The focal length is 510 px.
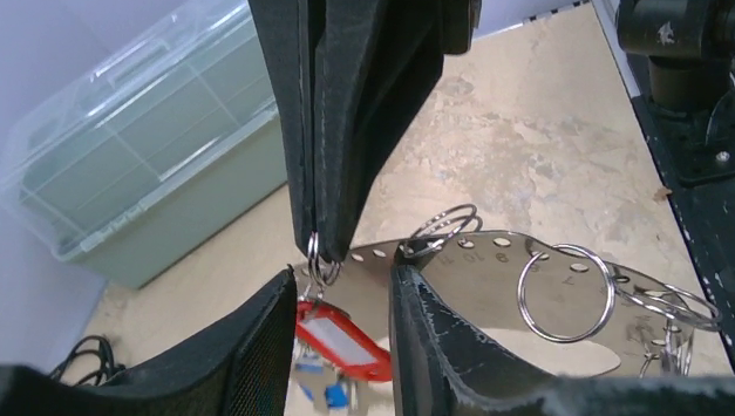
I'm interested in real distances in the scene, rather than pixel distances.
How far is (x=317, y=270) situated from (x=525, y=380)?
8.6cm

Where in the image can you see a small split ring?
(320, 261)

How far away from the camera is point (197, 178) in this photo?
59.9cm

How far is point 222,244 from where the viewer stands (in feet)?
2.170

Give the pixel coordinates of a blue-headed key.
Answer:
(331, 394)

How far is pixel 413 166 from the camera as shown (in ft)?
1.951

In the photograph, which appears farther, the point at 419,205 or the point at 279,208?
the point at 279,208

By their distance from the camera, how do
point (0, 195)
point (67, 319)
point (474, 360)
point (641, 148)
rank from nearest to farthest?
point (474, 360)
point (641, 148)
point (0, 195)
point (67, 319)

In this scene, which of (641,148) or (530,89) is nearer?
(641,148)

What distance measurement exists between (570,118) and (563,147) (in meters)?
0.040

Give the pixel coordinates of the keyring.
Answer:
(525,271)

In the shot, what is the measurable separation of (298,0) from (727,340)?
37.3 cm

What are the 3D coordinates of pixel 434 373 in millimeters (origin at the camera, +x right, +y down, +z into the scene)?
(10, 25, 77)

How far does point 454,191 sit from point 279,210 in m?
0.236

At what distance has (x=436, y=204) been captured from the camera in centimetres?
54.1

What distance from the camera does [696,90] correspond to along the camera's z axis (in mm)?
420

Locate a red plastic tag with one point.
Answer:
(340, 339)

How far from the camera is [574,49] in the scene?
59.9cm

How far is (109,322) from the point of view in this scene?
2.183 ft

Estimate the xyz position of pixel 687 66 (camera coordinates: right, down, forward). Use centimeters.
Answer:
(26.4, -11.7, 40.3)

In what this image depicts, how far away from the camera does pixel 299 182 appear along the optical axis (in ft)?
0.447
